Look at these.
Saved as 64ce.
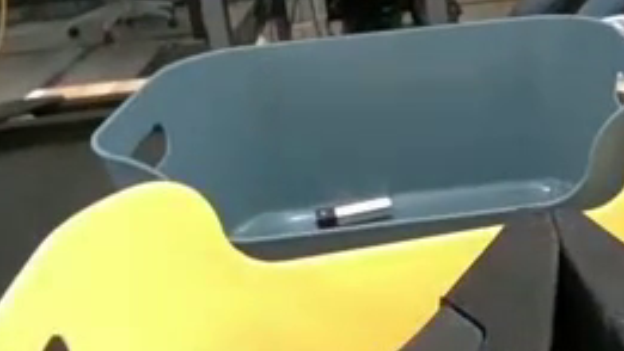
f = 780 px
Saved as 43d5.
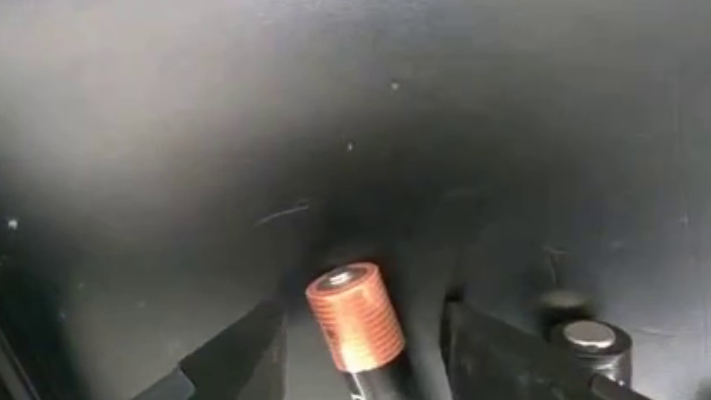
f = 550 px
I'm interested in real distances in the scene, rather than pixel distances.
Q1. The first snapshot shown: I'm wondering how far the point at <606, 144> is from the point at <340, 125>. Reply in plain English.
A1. 22.5 cm or so.

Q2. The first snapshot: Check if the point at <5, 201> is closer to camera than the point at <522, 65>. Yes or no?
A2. no

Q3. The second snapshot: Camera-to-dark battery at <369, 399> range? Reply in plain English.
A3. About 10.3 cm from the camera.

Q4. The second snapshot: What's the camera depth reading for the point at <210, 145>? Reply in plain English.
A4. Looks like 10.4 cm.

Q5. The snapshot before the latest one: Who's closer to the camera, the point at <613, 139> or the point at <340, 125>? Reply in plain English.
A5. the point at <613, 139>

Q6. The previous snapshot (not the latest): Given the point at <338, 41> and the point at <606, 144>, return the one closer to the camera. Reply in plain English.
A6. Looks like the point at <606, 144>.

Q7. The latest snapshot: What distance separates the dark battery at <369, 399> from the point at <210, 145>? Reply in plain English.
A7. 5.7 cm

